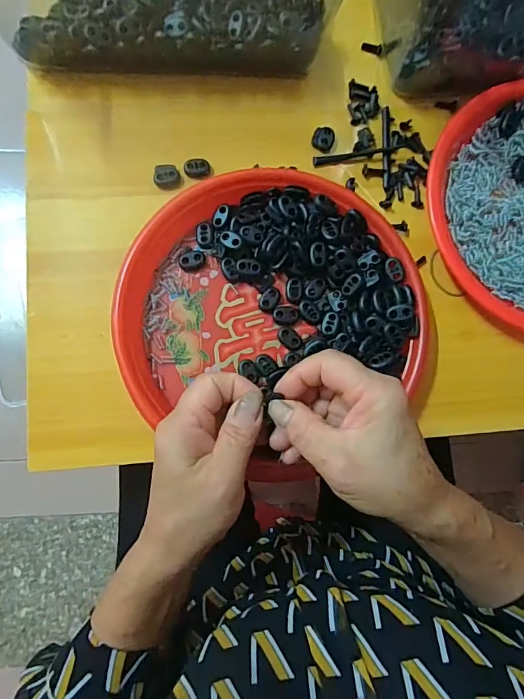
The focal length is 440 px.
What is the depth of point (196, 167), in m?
0.36
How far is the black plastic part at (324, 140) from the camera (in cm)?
38.1
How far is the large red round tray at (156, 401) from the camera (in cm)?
34.7
